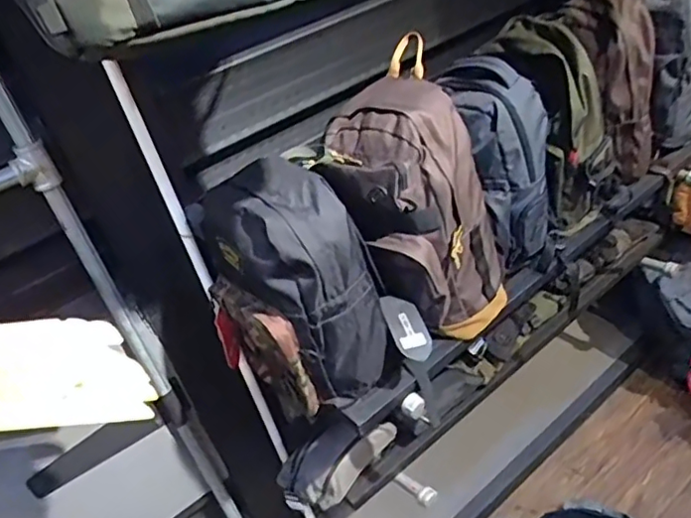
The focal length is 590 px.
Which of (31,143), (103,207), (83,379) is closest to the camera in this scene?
(83,379)

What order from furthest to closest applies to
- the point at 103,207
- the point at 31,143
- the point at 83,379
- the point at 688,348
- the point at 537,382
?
the point at 537,382 > the point at 688,348 > the point at 103,207 > the point at 31,143 > the point at 83,379

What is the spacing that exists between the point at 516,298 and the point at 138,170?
30.15 inches

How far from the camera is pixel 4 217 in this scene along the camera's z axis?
962mm

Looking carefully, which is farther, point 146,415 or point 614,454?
point 614,454

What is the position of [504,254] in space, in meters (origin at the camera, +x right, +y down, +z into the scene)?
(0.312, -0.009, 1.164)

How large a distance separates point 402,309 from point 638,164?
2.494 ft

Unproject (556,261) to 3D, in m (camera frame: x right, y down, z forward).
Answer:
(0.444, 0.005, 1.250)

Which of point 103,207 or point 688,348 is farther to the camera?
point 688,348

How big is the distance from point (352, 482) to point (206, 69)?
888 millimetres

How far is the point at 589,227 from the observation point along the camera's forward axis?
4.414 feet

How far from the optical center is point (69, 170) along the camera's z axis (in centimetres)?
100.4

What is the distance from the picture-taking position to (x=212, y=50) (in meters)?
1.082

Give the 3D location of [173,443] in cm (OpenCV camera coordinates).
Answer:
(-37.8, 40.4, 130.3)

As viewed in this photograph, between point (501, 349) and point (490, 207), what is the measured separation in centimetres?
45.5

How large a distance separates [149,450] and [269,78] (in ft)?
2.706

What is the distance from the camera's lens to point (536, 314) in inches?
60.34

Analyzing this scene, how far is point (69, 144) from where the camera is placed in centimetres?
98.9

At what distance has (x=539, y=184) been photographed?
3.876 feet

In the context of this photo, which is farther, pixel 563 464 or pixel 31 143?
pixel 563 464

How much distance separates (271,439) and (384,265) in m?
0.610

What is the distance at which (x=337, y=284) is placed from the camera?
93.0cm

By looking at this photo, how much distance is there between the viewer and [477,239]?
1.065 meters
